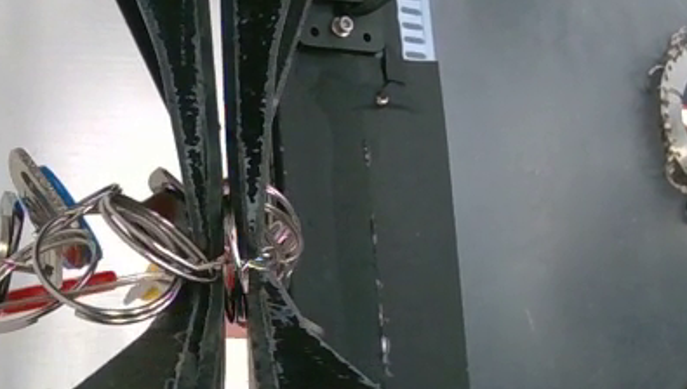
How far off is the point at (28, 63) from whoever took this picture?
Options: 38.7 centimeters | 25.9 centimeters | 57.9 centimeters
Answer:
38.7 centimeters
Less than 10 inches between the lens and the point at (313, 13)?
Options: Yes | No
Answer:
No
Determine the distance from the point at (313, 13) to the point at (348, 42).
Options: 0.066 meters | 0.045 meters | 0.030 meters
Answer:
0.030 meters
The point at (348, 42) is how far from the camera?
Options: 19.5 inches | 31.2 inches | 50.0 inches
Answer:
19.5 inches
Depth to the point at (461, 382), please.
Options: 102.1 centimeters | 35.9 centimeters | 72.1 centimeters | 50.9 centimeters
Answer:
50.9 centimeters
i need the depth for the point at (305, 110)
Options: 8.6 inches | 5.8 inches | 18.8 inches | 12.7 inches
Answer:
18.8 inches
